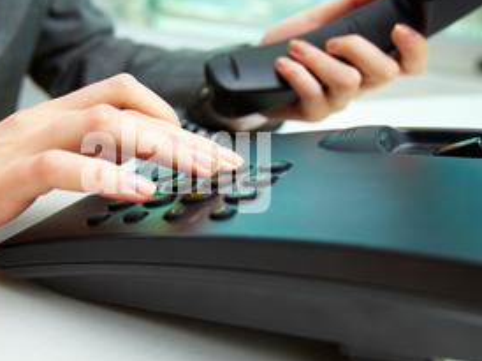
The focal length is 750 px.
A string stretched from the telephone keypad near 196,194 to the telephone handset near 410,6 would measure 23.6 cm.
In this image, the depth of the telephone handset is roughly 44.1 cm.
